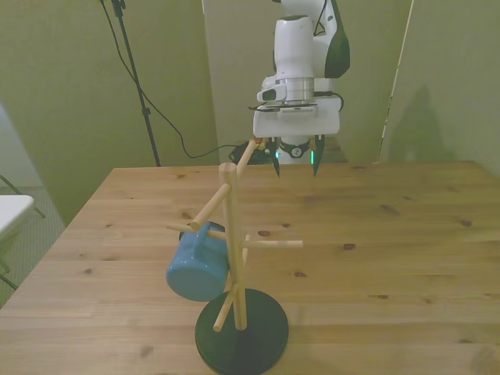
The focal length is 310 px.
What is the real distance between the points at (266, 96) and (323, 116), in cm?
13.5
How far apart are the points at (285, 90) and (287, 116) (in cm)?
6.0
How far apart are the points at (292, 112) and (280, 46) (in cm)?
13.8
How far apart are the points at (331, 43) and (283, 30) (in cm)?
13.2
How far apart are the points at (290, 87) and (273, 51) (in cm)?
12.3
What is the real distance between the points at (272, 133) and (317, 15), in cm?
35.9
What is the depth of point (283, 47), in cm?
63.9
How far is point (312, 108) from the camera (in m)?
0.683
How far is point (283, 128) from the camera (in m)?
0.699
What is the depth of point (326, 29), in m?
0.751
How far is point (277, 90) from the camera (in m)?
0.662
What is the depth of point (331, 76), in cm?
72.9
